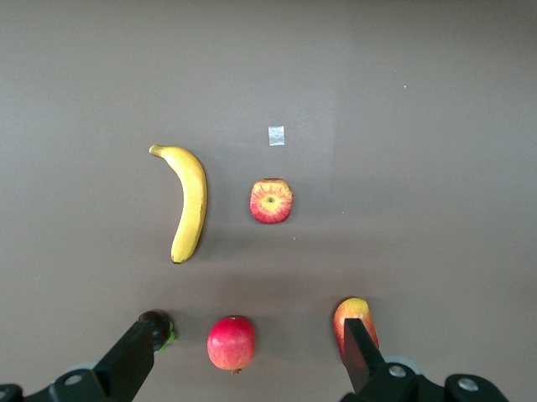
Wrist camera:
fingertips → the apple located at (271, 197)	0.313 m
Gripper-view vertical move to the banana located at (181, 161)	up
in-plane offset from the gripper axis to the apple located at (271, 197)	right 0.010 m, then up 0.046 m
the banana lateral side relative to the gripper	left
